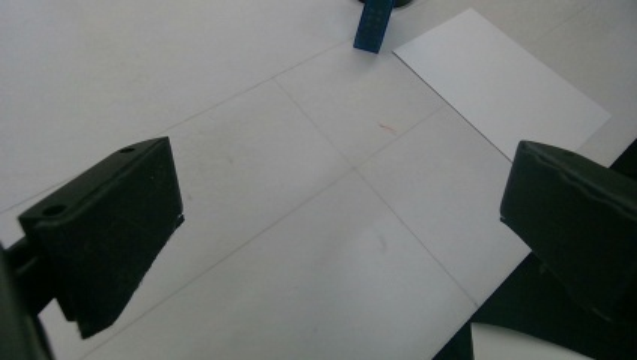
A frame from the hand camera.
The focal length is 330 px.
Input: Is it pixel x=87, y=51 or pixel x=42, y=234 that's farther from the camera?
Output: Pixel x=87, y=51.
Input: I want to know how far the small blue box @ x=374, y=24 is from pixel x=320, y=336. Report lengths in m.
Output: 0.212 metres.
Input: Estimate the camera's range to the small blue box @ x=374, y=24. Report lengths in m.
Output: 0.239 metres.
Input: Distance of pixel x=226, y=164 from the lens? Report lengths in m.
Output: 0.202 metres.
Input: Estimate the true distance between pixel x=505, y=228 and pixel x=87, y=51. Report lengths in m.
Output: 0.308 metres.
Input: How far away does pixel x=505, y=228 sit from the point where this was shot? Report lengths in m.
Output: 0.204 metres.
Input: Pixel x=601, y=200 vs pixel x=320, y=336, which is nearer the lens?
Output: Pixel x=601, y=200.
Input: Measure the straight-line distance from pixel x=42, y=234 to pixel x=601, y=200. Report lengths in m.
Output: 0.100 metres.
